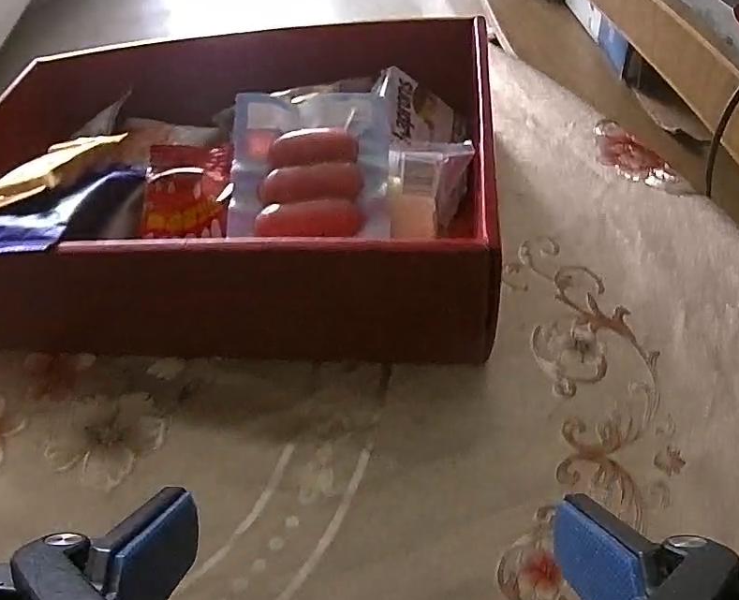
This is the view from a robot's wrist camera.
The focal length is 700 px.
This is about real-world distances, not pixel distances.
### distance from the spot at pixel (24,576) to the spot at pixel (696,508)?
0.229 m

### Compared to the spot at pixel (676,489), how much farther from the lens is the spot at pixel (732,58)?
0.143 m

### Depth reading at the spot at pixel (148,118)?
0.403 m

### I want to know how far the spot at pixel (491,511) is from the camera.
0.240 m

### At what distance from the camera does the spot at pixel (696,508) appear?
0.230 m

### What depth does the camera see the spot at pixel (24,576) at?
0.078 m

